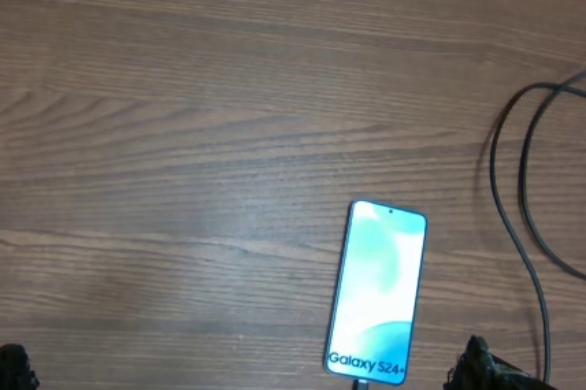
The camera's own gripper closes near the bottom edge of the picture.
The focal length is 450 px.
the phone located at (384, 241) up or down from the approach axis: down
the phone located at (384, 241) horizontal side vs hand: right
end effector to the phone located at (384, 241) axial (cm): 28.6
